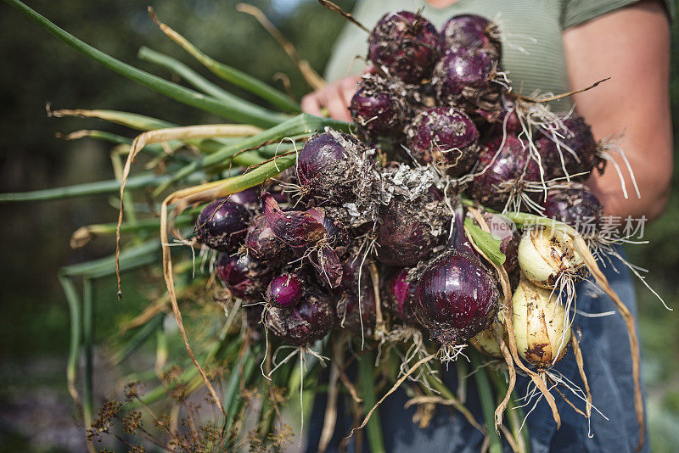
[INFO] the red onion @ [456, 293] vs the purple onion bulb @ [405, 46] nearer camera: the red onion
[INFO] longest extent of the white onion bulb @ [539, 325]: 6.7 centimetres
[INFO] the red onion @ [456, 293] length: 9.5 centimetres
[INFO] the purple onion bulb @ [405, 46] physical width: 5.9 centimetres
